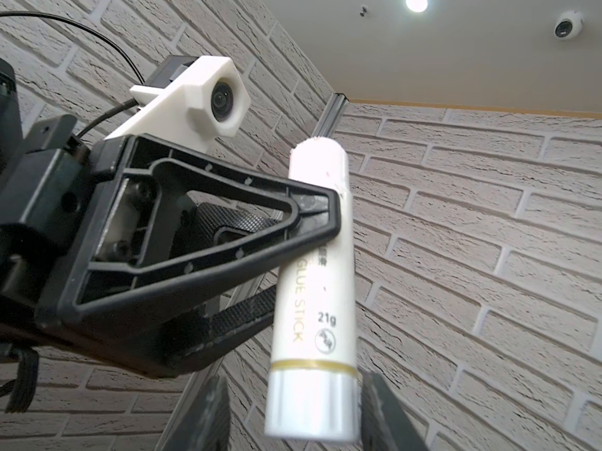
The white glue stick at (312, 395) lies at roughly 89 millimeters from the camera.
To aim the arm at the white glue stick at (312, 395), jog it 3 millimeters right and 6 millimeters up.
